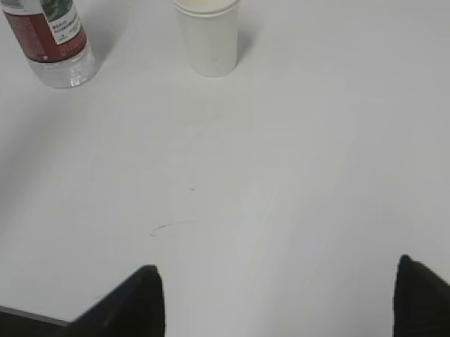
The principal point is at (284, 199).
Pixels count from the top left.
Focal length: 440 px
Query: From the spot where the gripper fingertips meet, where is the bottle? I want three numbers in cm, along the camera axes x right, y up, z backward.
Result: [-22.9, 19.3, -31.0]
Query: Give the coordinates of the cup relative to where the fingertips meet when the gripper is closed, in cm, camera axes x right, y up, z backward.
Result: [-7.4, 20.3, -32.3]
